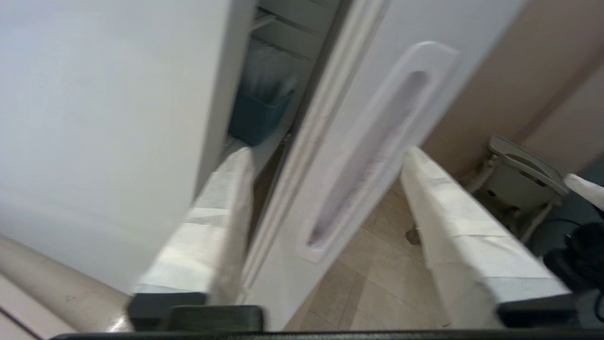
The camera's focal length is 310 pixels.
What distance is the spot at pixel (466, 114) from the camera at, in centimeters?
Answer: 170.0 centimeters.
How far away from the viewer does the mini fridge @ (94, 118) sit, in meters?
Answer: 0.168 meters.
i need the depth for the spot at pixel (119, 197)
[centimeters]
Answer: 20.5 centimeters.
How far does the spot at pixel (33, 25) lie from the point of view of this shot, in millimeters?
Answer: 143 millimeters.
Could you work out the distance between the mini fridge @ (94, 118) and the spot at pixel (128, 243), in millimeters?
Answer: 113 millimeters.
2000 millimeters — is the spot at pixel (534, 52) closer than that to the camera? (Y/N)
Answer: Y.
